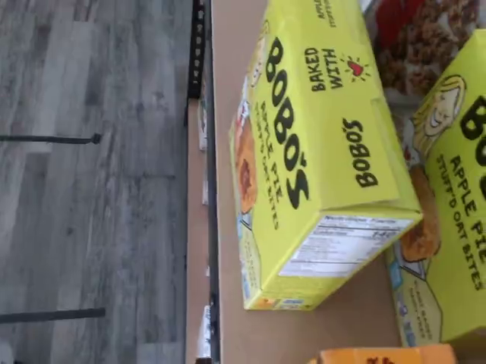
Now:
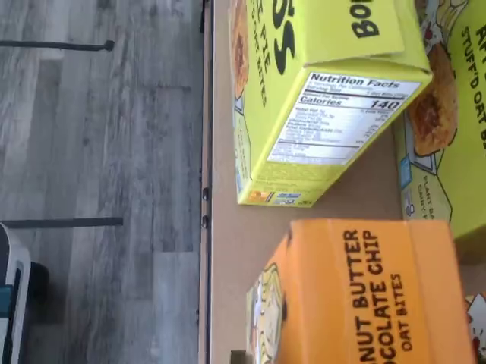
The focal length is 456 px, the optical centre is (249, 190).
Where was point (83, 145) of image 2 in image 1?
[66, 236]
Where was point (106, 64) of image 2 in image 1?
[93, 155]
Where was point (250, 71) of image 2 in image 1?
[259, 194]
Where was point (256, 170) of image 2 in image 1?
[266, 282]
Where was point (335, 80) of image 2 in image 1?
[343, 219]
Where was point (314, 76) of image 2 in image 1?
[327, 217]
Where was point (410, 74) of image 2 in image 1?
[405, 214]
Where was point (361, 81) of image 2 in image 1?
[365, 219]
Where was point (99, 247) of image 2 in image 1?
[81, 341]
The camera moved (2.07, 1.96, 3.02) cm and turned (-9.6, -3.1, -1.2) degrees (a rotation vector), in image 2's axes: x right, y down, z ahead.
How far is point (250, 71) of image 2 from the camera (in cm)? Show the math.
Match in image 1: (259, 194)
Lens distortion: small
With the camera's turn undone = (259, 194) rotated by (9.6, 3.1, 1.2) degrees = (285, 117)
Disparity in y = 117 − 71 = 46 px
Pixels from centre = 117 − 190 = -73 px
Depth = (focal length × move down − pixels from centre × move ahead) / disparity = (456 × 1.96 − (-73) × 3.02) / 46 = (893.76 − (-220.46)) / 46 = 1114.22 / 46 = 24.2 cm
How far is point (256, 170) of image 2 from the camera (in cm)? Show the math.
Match in image 1: (266, 282)
Lens distortion: small
With the camera's turn undone = (266, 282) rotated by (9.6, 3.1, 1.2) degrees = (289, 205)
Disparity in y = 205 − 170 = 35 px
Pixels from centre = 205 − 190 = 15 px
Depth = (focal length × move down − pixels from centre × move ahead) / disparity = (456 × 1.96 − 15 × 3.02) / 35 = (893.76 − 45.3) / 35 = 848.46 / 35 = 24.2 cm
